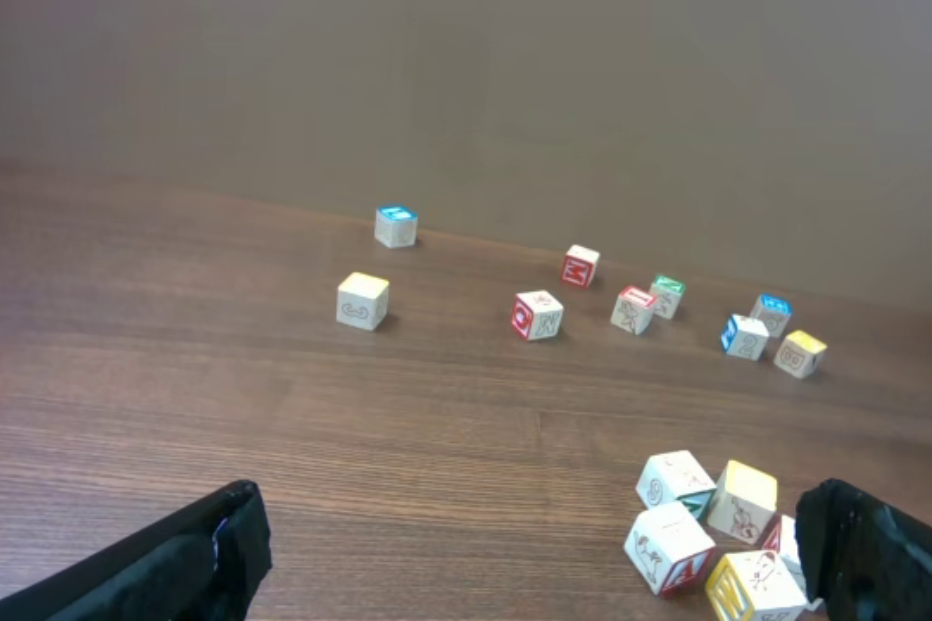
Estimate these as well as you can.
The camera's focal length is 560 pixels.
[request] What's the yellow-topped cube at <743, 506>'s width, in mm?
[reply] 33 millimetres
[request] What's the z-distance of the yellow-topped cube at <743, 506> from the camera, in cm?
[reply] 31.8 centimetres
